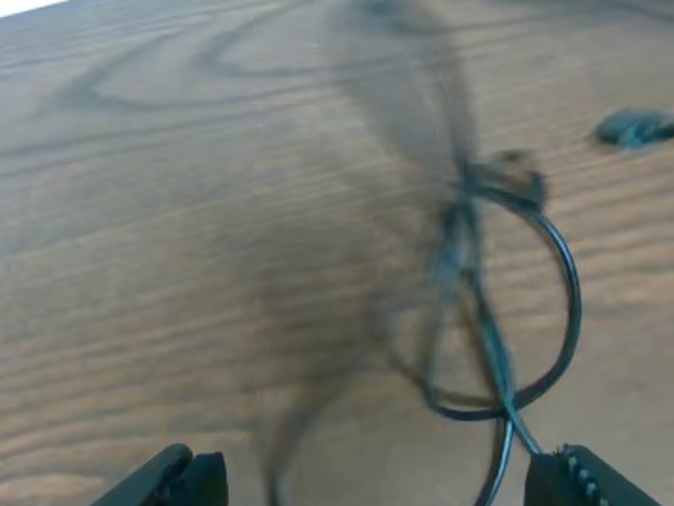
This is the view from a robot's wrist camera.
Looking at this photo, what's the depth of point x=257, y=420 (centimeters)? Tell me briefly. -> Along the camera's viewing axis, point x=257, y=420 is 29.8 centimeters out.
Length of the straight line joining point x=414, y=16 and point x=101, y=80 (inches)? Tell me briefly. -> Between point x=414, y=16 and point x=101, y=80, the distance is 8.4 inches.
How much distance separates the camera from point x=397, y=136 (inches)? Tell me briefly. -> From the lens, point x=397, y=136 is about 14.6 inches away.
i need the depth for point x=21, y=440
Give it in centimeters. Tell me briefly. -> The depth of point x=21, y=440 is 30.6 centimeters.
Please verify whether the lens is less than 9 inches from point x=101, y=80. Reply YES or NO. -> NO
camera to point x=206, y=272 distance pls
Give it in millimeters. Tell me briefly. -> From the lens, point x=206, y=272 is about 340 millimeters away.
